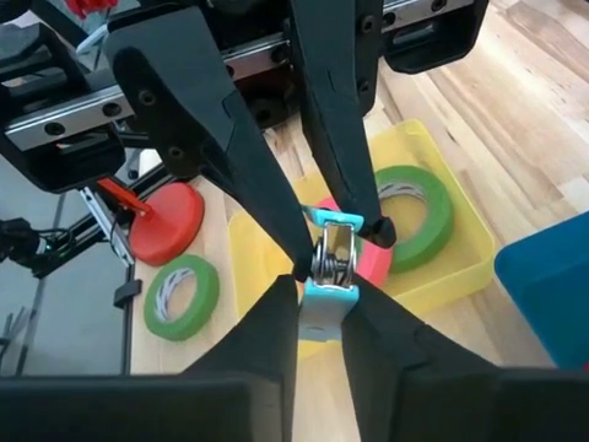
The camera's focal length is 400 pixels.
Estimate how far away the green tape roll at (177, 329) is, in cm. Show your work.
True size ≈ 11.8 cm
Opposite edges: (162, 336), (202, 257)
Size in pixels = √((202 − 162)² + (336 − 257)²) = 89 px
Distance from the camera = focal length × true size / size in pixels = 400 × 11.8 / 89 = 53.0 cm
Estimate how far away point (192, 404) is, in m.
0.035
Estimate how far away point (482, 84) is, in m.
0.478
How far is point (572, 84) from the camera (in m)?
0.417
